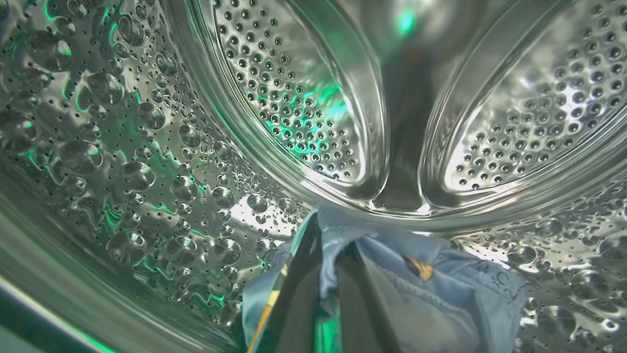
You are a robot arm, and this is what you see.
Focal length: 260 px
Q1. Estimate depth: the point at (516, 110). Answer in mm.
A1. Estimated at 245 mm.

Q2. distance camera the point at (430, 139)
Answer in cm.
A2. Maybe 27.2 cm.

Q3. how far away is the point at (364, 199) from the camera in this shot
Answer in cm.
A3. I'd estimate 34.0 cm.

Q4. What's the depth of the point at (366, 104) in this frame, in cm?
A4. 27.6 cm.

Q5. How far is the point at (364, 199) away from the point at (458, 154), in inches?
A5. Just about 4.9 in.

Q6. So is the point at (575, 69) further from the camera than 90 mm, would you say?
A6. Yep.

